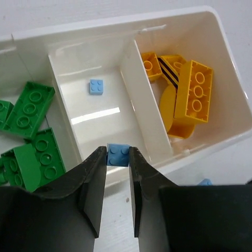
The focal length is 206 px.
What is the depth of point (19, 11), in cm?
25.1
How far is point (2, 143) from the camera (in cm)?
22.5
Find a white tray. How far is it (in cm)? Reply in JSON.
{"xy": [111, 23], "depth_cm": 17.9}
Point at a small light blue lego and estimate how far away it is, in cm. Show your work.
Pixel: (118, 154)
Edges: (117, 166), (118, 144)
Span in the image = √((118 - 117)² + (166 - 144)²) = 22 px
Real span ≈ 1.6 cm
Distance = focal length · real span / span in the image = 206 · 1.6 / 22 = 15.0 cm
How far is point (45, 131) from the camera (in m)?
0.228
